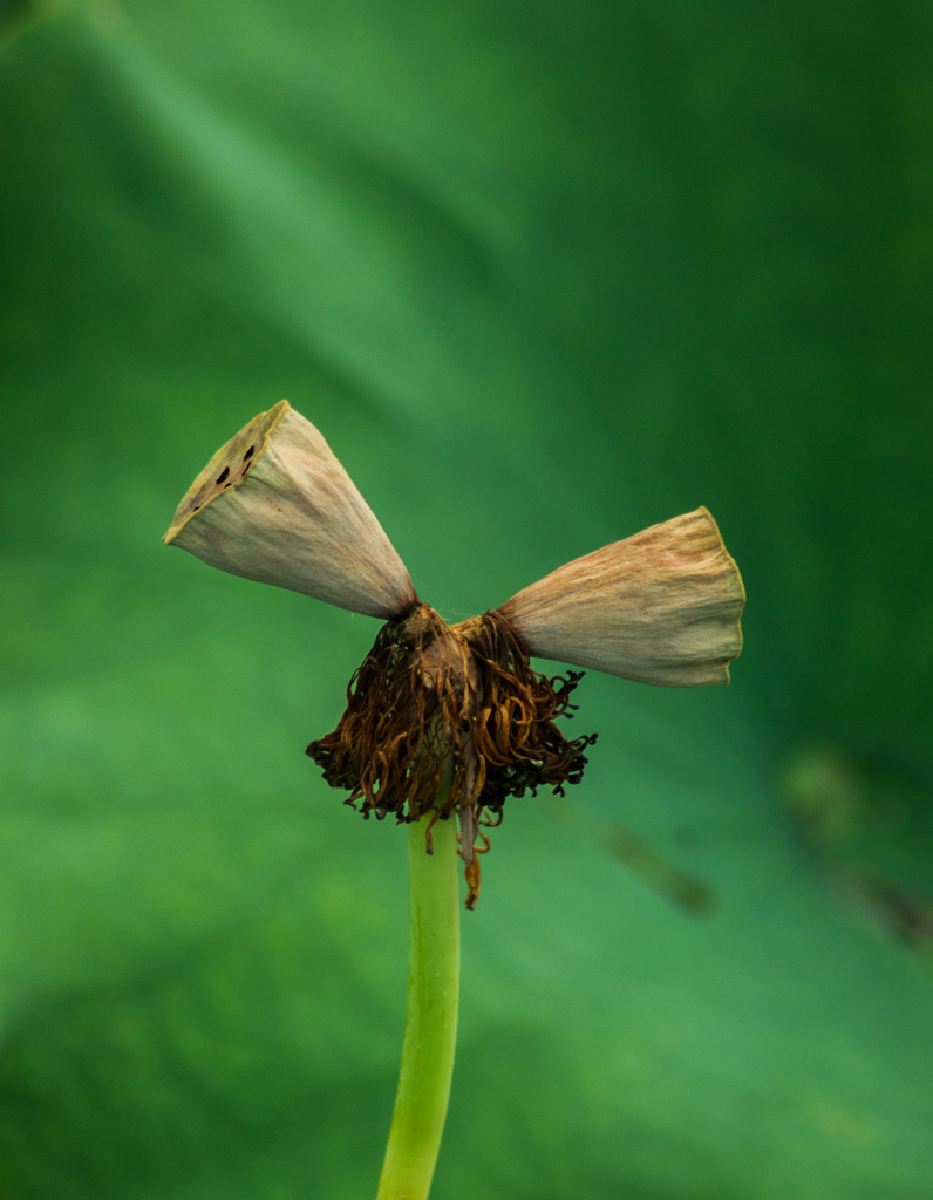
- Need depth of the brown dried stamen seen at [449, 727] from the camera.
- 26.9cm
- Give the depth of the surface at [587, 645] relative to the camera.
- 26.8cm
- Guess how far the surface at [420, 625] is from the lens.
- 27.0cm
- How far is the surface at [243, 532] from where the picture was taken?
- 25.0cm
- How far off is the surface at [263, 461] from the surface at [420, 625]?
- 4.1cm
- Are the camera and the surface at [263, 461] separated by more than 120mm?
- Yes
